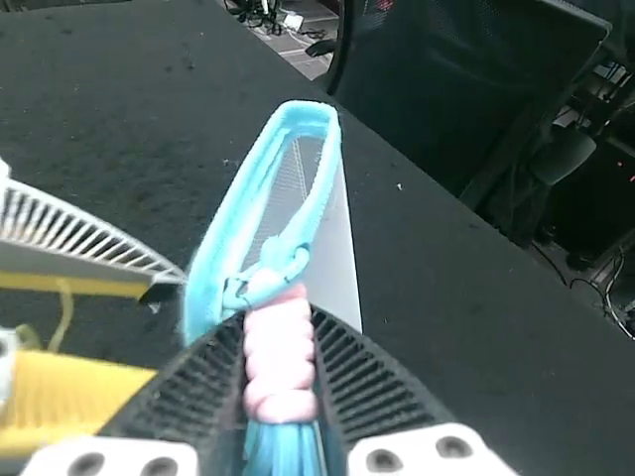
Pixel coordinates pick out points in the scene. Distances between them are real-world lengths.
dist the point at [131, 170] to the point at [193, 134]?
7.3 cm
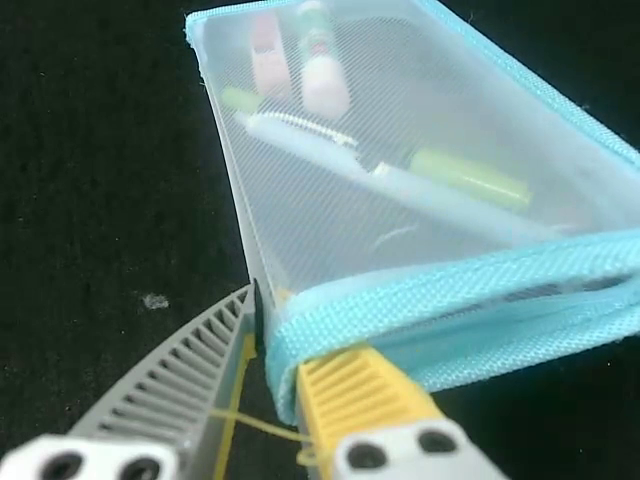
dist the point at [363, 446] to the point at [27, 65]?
36.9 cm
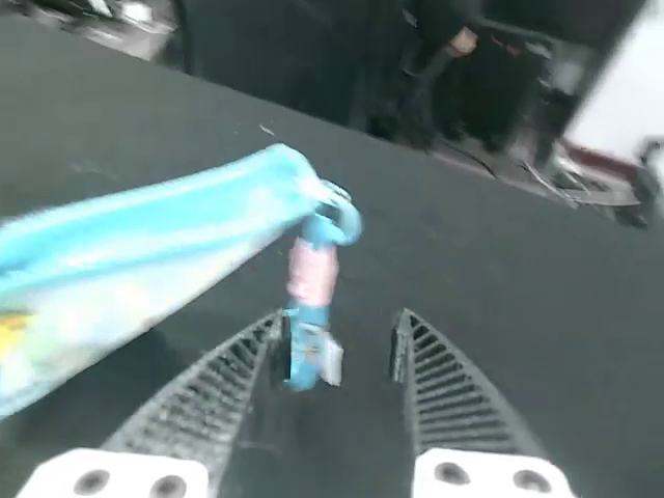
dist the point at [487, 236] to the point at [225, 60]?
56.3 cm
